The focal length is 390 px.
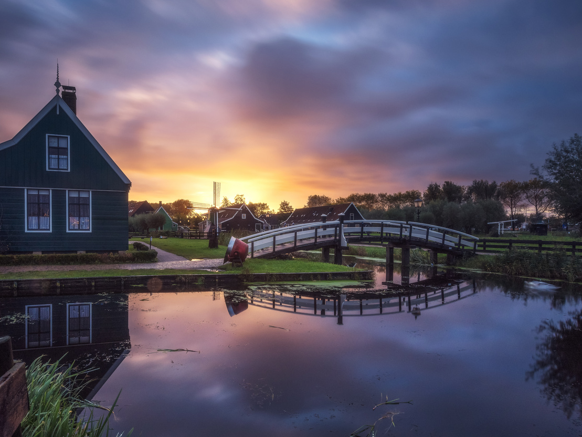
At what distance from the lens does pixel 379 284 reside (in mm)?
15844

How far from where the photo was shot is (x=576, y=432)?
468 cm

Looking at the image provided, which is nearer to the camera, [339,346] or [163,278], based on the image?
[339,346]

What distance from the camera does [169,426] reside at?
13.5 ft

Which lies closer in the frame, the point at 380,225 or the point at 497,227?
the point at 380,225

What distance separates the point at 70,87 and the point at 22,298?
13.1 m

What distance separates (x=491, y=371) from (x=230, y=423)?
4494mm

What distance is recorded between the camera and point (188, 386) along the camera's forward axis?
5.16m

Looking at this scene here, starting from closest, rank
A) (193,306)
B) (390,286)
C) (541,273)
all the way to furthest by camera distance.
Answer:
1. (193,306)
2. (390,286)
3. (541,273)

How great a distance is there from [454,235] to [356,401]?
2164 centimetres

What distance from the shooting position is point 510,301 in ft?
42.5

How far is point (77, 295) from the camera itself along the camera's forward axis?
10.9 m

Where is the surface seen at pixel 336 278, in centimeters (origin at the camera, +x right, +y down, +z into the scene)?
(175, 245, 1612)

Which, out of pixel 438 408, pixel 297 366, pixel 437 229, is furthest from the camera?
pixel 437 229

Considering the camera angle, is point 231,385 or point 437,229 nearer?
point 231,385

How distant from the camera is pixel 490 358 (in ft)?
23.8

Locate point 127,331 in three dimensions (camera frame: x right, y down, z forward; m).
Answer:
(-3.31, 2.29, 7.52)

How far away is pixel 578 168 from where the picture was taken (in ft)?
65.4

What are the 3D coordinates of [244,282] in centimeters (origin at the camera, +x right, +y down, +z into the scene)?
(-178, 239, 1439)

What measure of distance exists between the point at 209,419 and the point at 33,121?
57.0 ft

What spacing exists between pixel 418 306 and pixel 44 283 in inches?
444

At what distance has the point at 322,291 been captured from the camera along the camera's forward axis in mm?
13255

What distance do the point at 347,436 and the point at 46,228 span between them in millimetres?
17220
